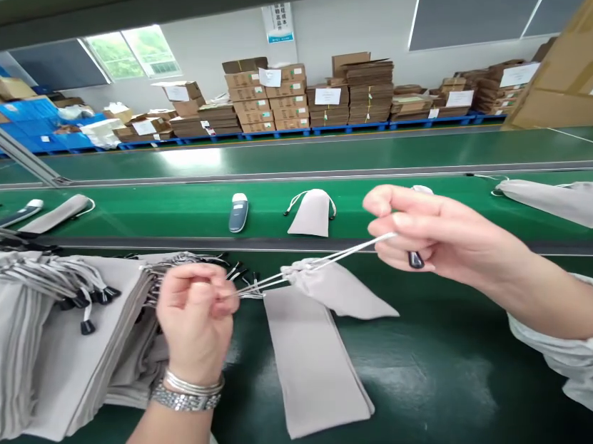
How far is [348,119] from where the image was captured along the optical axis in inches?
118.53

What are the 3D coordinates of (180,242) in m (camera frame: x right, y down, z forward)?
(-0.253, 0.058, 0.495)

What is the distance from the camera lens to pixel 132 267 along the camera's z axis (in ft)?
0.831

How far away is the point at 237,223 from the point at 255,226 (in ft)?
0.135

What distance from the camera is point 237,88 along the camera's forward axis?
2.689 metres

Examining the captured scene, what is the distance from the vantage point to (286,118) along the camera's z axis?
2983mm

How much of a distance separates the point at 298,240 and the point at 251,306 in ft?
0.590

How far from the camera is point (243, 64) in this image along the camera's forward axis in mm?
2555

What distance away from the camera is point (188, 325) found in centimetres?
19.7

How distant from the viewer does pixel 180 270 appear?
0.222 meters

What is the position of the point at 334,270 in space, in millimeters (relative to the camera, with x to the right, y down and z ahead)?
(33, 56, 197)

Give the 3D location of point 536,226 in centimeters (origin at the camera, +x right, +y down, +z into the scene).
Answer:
(52.4, 1.3, 49.3)

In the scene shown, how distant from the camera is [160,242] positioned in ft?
1.641

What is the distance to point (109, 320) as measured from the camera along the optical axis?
0.753ft

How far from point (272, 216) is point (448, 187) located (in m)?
0.482
